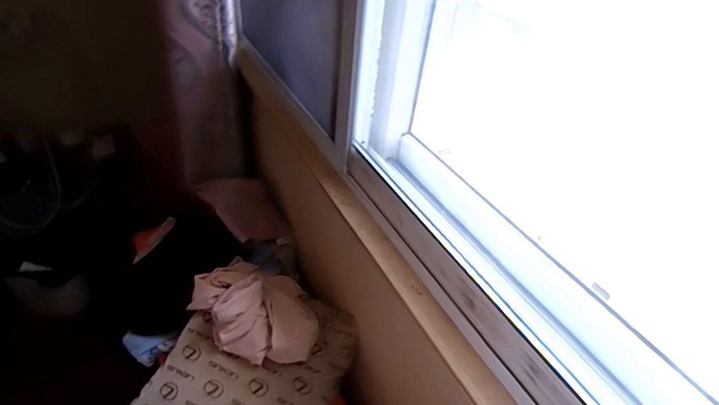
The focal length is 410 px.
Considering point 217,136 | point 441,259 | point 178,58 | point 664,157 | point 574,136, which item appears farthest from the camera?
point 217,136

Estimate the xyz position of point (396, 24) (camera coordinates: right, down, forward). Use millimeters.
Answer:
(71, -344, 790)

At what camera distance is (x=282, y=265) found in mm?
1387

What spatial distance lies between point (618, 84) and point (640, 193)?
0.258 metres

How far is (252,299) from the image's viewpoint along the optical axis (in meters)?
1.029

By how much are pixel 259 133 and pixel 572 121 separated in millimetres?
978

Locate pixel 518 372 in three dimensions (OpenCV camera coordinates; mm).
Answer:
(215, 230, 553)

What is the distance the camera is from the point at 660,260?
3.103ft

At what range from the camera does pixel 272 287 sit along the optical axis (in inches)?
44.26

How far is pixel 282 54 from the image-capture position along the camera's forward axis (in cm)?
129.5

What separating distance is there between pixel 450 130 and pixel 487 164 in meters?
0.142

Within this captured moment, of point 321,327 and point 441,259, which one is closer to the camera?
point 441,259

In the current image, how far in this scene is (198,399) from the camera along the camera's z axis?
955mm

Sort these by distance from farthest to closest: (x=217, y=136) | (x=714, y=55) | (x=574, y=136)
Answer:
(x=217, y=136) > (x=574, y=136) > (x=714, y=55)

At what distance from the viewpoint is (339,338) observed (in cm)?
107.7

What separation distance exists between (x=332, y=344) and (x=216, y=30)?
3.405 feet

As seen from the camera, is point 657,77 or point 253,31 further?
point 253,31

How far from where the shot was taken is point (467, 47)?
1006mm

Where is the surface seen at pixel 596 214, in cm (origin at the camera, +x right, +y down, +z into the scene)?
(59.4, 3.0, 102.4)

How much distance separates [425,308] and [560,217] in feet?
1.893

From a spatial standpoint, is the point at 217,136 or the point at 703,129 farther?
the point at 217,136

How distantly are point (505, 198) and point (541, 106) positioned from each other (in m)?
0.252

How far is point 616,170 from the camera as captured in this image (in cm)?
98.2
